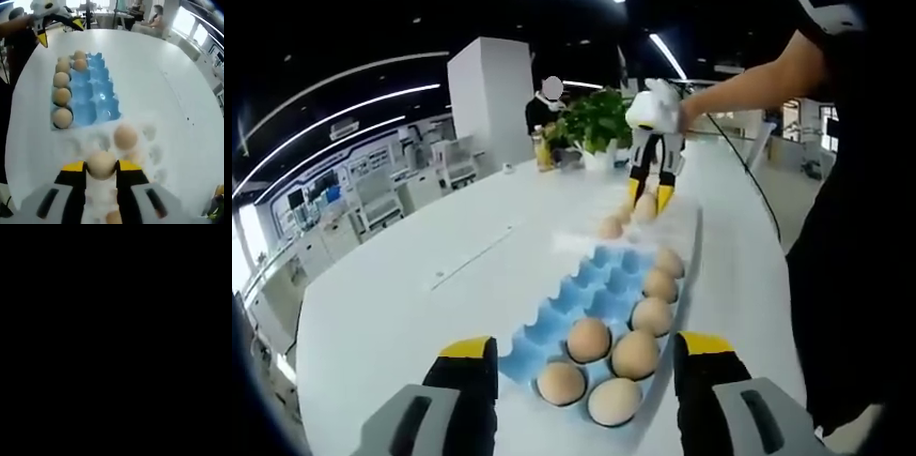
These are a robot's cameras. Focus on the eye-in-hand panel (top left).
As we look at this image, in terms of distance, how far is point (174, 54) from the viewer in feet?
1.604

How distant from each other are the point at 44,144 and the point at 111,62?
318 millimetres

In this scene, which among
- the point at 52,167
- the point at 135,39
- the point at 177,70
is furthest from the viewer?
the point at 135,39

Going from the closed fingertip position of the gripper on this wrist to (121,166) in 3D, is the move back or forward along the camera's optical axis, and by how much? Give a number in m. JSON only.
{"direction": "back", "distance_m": 0.037}

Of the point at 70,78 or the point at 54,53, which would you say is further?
the point at 54,53

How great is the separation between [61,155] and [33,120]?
128 mm

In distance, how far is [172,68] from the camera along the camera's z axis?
37.8 cm

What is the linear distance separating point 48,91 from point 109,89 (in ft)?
0.551

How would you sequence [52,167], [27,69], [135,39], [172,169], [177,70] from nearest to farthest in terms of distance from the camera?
1. [52,167]
2. [172,169]
3. [27,69]
4. [177,70]
5. [135,39]

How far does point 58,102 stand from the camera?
0.576 feet

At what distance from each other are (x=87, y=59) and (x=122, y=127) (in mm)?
212

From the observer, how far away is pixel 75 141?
15.7 cm

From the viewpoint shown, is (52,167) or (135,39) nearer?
(52,167)

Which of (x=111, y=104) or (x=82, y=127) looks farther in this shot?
(x=111, y=104)

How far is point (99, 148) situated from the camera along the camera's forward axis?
15.9cm

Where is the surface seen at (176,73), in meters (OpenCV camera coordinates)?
(0.304, -0.177, 0.362)

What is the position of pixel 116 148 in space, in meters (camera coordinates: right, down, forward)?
(0.009, 0.062, 0.162)

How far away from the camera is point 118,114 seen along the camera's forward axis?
19.6 centimetres

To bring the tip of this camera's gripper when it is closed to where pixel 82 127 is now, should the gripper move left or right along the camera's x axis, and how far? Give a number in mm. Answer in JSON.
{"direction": "left", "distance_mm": 51}

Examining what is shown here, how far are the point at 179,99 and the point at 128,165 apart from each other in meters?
0.316

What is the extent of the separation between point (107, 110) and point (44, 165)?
185 millimetres

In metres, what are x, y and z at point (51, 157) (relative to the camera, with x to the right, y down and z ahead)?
(-0.123, 0.095, 0.161)

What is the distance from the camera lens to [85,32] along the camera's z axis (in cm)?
44.6

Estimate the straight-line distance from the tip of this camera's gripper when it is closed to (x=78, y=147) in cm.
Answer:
6.1

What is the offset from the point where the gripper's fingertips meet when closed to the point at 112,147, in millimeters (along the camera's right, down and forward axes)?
(4, 2, 36)

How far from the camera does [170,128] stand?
23.1 centimetres

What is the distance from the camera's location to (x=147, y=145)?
0.570 feet
